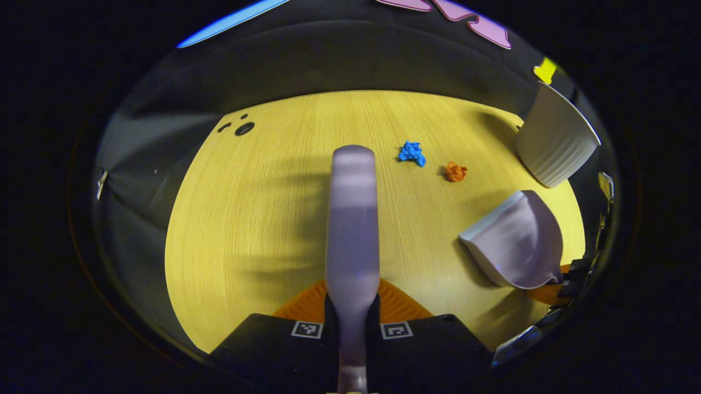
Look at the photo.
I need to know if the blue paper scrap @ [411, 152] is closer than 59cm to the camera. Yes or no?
yes
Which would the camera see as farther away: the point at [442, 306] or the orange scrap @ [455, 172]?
orange scrap @ [455, 172]
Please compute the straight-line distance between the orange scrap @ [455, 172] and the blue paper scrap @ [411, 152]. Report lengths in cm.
7.7
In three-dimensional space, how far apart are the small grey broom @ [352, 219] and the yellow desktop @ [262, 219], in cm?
15.7
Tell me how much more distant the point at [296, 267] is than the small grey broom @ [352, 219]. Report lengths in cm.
6.7
